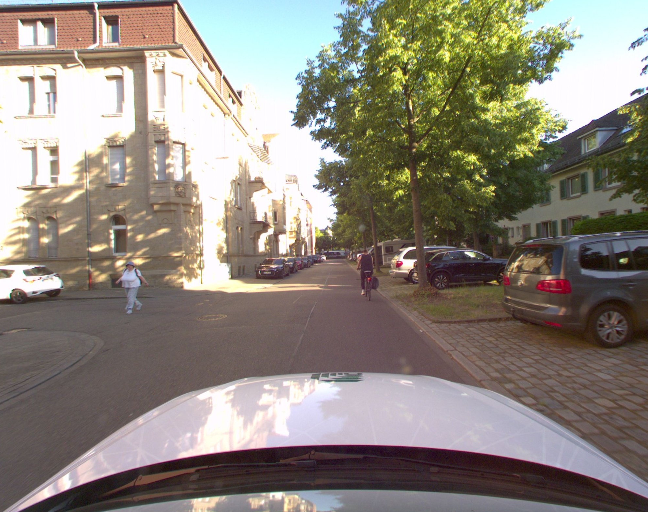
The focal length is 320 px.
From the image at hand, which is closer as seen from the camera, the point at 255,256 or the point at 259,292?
the point at 259,292

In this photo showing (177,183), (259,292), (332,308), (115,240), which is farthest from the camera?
(115,240)

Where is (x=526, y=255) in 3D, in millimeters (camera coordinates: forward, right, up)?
(5410, 3541, 5)

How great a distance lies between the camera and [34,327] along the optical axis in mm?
8702

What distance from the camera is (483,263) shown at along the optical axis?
39.8 feet

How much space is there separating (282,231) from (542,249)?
3397cm

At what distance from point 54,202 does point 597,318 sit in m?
21.4

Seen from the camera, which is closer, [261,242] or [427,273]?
[427,273]

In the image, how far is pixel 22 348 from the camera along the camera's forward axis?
6206 mm

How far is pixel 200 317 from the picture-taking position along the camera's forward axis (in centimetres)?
844

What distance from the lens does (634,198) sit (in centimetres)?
852

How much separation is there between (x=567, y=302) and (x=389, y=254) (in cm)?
2681

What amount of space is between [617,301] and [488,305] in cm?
317

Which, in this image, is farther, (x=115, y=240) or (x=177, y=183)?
(x=115, y=240)

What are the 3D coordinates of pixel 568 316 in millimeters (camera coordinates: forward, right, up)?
(4521, 3574, -873)

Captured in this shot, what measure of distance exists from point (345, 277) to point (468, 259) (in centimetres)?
1027

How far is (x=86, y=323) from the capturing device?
879 cm

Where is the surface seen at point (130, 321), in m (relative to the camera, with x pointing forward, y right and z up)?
(8.62, -5.16, -1.73)

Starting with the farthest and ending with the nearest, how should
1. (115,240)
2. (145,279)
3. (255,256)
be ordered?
(255,256)
(115,240)
(145,279)

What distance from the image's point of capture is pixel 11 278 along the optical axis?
1308 centimetres

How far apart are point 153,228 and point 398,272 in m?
12.4

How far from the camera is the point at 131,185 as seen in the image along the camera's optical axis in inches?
642

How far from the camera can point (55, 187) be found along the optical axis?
16.3 m
